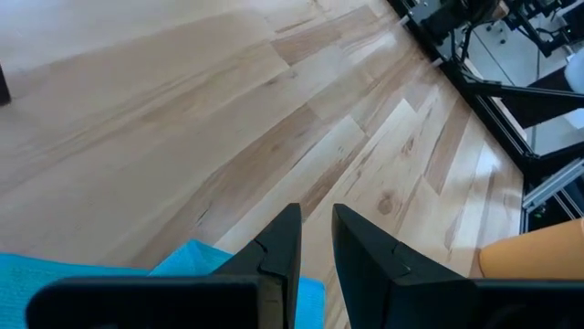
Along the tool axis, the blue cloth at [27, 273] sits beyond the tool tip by 3.7 cm.
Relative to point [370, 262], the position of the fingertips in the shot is higher.
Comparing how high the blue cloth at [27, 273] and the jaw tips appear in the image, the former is lower.
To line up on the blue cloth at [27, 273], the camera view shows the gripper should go down.
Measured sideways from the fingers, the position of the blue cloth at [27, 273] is 16.0 cm to the left.
